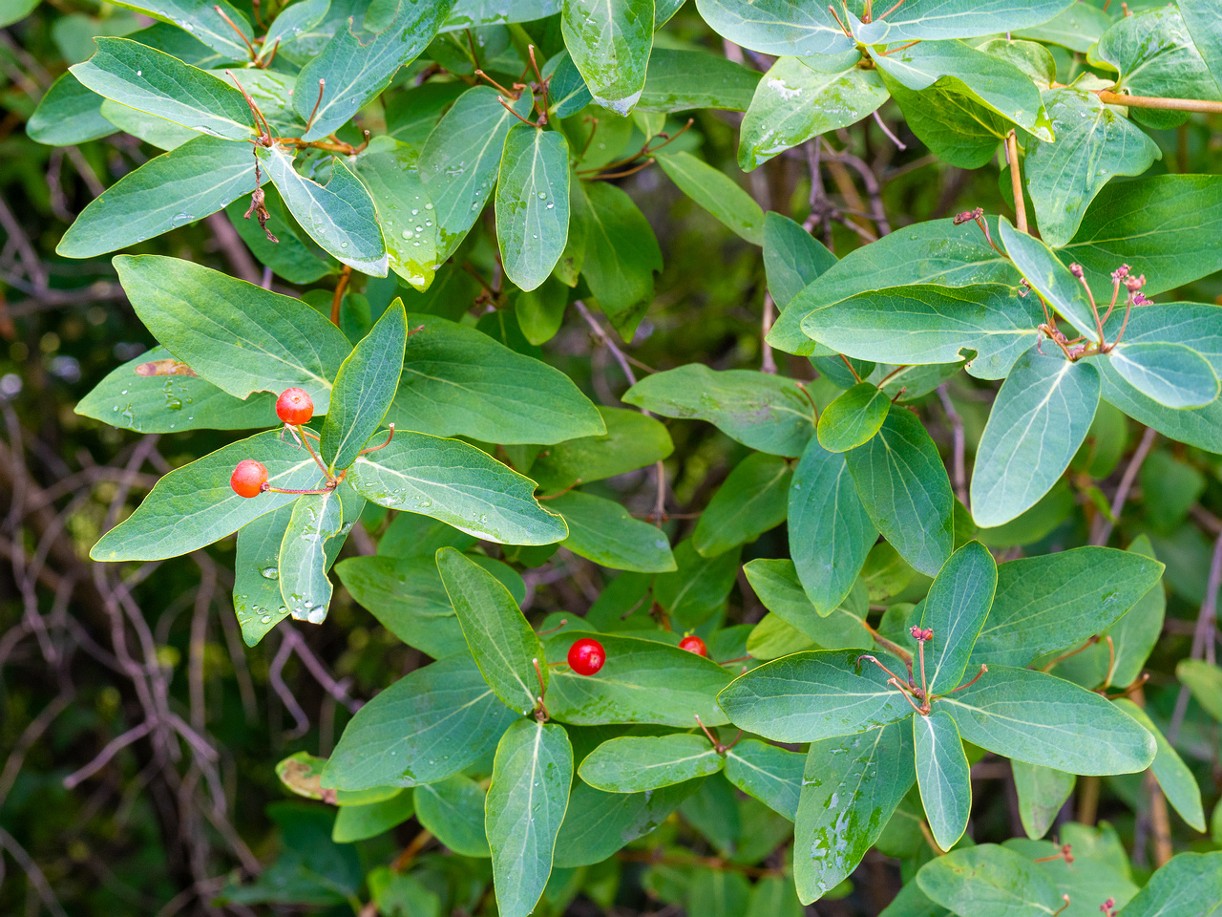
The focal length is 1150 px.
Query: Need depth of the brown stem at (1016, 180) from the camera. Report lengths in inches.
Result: Estimated at 11.1 inches.
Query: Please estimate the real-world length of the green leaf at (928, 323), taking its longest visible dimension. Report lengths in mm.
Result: 55 millimeters or so.
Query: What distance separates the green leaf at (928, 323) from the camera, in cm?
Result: Estimated at 24.9 centimeters.
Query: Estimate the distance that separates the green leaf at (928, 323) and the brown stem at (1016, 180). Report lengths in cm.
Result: Close to 5.9 centimeters.
